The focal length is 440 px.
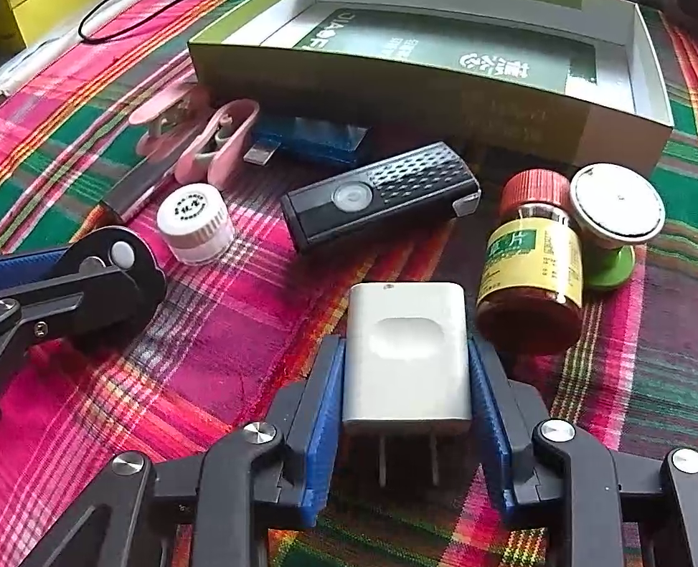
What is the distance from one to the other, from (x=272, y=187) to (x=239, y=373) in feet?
0.268

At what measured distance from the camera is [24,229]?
0.625 ft

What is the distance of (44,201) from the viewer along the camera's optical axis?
20.0cm

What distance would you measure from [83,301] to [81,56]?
1.085ft

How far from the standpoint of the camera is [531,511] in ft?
0.213

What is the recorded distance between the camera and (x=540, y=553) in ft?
0.310

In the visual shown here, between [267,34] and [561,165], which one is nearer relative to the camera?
[561,165]

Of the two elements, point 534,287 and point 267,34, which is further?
point 267,34

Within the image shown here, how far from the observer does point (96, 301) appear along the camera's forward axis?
128 mm

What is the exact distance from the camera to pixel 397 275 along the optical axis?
150 mm

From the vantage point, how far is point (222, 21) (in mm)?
215

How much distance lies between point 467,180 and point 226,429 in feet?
0.368

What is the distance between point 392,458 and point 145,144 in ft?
0.606

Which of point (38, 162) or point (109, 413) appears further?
point (38, 162)

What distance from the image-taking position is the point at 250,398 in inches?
5.16

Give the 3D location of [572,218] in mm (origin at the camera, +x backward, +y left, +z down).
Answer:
(-120, -67, -19)

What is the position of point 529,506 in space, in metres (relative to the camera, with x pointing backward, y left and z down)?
(-0.065, -0.029, 0.039)

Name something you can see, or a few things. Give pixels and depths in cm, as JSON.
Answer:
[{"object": "red-capped bottle", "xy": [531, 266], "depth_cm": 11.1}, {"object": "black remote", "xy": [384, 194], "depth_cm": 14.1}, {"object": "fob", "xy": [115, 251], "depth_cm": 14.2}, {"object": "green-based round lid", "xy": [617, 205], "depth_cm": 11.7}, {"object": "open green box", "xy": [405, 79], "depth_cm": 17.0}, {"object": "white wall charger", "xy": [409, 337], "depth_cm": 10.8}]
